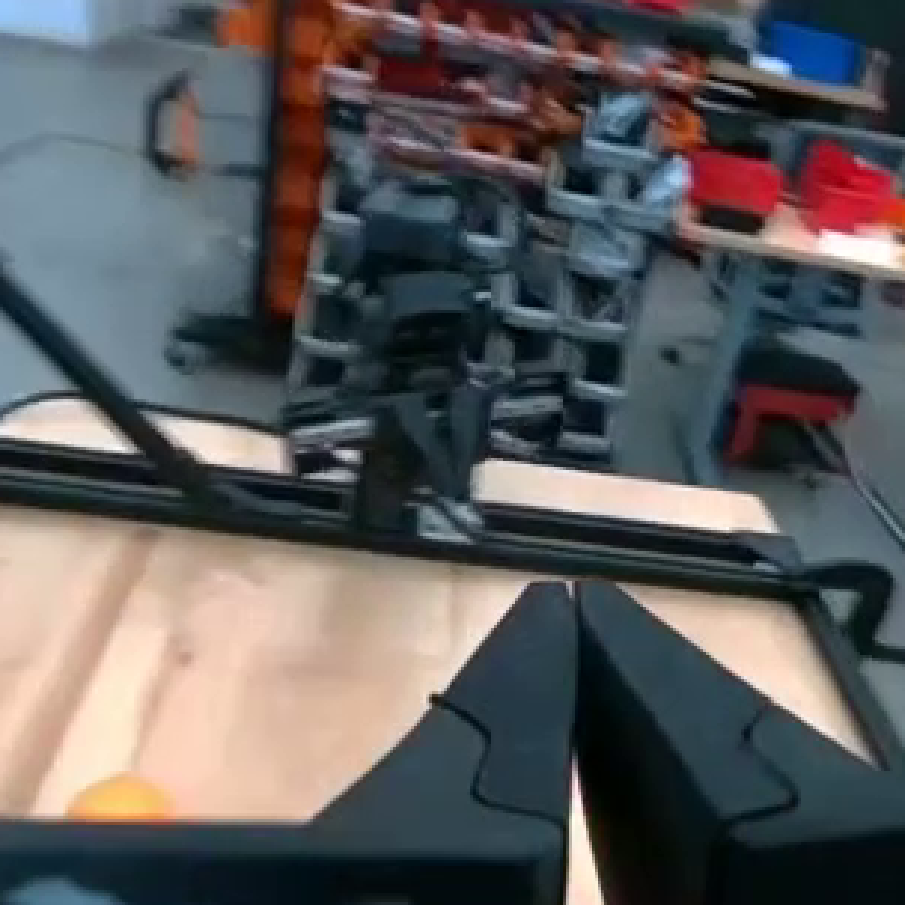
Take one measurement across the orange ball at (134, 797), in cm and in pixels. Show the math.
Real size ≈ 4.3 cm
Endpoints: (78, 797), (165, 797)
Apparent size = 165 - 78 = 87 px
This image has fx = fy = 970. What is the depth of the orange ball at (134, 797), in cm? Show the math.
Depth = focal length * real size / apparent size = 970 * 4.3 / 87 = 47.9 cm
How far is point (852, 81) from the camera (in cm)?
373.2
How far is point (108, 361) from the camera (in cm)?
258.2
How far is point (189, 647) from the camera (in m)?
0.66
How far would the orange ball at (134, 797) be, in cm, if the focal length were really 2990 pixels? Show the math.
Depth = focal length * real size / apparent size = 2990 * 4.3 / 87 = 147.8 cm
